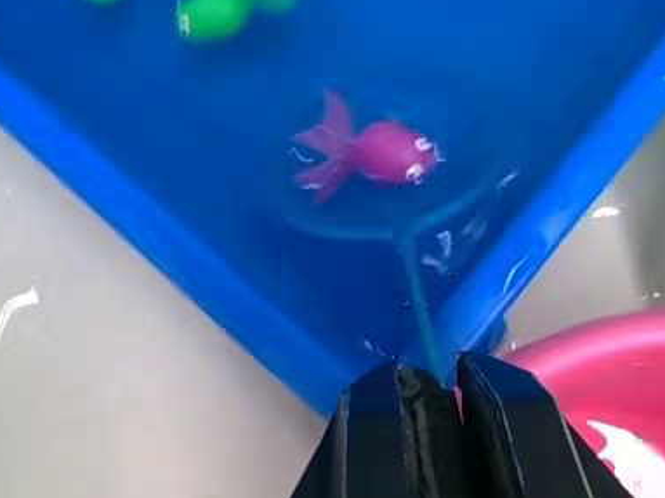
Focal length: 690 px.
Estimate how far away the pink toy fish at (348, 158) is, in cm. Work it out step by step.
Real size: about 3.4 cm
Endpoints: (299, 134), (399, 183)
Size in pixels = sqrt((399 - 299)^2 + (183 - 134)^2) = 111 px
Distance from the camera = focal length * real size / size in pixels = 690 * 3.4 / 111 = 21.1 cm
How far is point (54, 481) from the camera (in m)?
0.232
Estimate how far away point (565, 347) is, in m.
0.122
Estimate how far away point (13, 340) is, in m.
0.245
